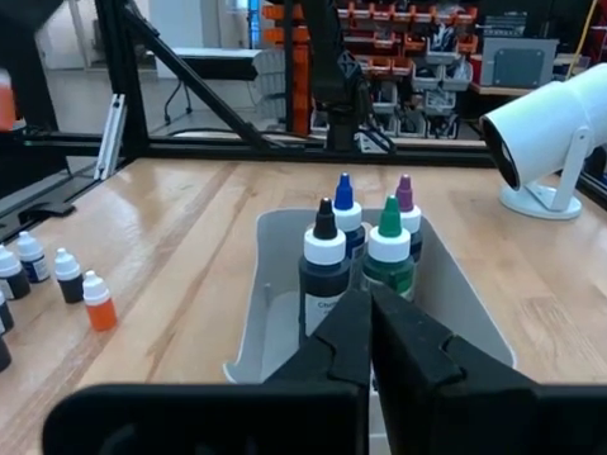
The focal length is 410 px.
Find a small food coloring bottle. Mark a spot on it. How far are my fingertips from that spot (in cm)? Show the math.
Where the fingertips would meet: at (369, 299), depth ≈ 10.9 cm
Small food coloring bottle: at (100, 307), depth ≈ 31.8 cm
Ahead = object depth - fingertip depth = 31.8 - 10.9 = 20.9 cm
Right of the fingertips ≈ -18.8 cm
Down from the fingertips ≈ 4.2 cm
Distance = √(ahead² + right² + down²) = √(20.9² + (-18.8)² + 4.2²) = 28.4 cm
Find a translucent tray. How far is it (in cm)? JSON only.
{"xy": [446, 297], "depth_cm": 27.5}
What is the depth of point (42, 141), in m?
0.732
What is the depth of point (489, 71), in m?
2.094
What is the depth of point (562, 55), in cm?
220.9
